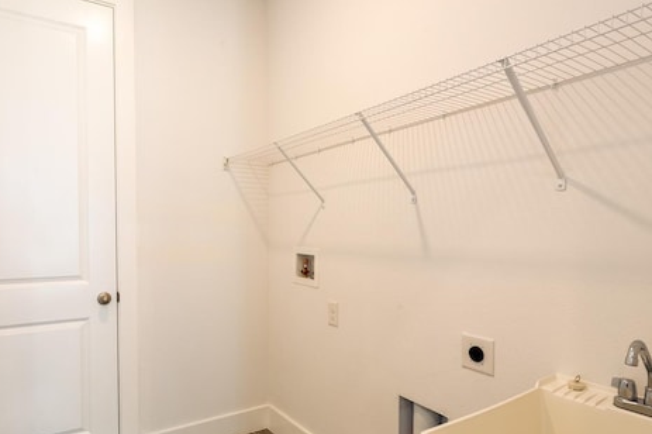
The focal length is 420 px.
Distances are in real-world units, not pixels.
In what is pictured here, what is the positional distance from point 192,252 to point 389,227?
3.83 feet

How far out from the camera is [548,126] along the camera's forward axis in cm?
126

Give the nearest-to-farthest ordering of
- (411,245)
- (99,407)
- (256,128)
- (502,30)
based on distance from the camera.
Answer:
(502,30) → (411,245) → (99,407) → (256,128)

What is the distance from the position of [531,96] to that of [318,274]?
124 centimetres

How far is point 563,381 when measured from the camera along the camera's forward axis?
119cm

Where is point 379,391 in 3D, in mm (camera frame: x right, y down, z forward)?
(229, 756, 1778)

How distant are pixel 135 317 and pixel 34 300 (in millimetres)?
461

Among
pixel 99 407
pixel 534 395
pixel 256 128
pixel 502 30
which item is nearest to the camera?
pixel 534 395

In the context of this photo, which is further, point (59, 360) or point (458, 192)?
point (59, 360)

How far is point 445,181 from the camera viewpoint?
1.54 meters

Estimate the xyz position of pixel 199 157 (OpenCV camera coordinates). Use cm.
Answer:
(-72, -34, 235)

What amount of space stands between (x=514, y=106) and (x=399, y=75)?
53cm

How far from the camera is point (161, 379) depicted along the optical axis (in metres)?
2.17

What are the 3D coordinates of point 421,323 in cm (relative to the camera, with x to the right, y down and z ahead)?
(37, 41, 161)

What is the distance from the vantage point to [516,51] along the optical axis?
1.34 m

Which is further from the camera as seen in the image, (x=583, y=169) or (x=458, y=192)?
(x=458, y=192)

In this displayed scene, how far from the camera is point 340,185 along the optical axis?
6.62 ft

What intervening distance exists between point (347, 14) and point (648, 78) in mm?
1296

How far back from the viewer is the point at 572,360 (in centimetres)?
119

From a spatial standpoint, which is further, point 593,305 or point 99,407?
point 99,407

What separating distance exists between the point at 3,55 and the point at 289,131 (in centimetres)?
137

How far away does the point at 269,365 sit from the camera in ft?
8.38

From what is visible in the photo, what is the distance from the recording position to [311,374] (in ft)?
7.16
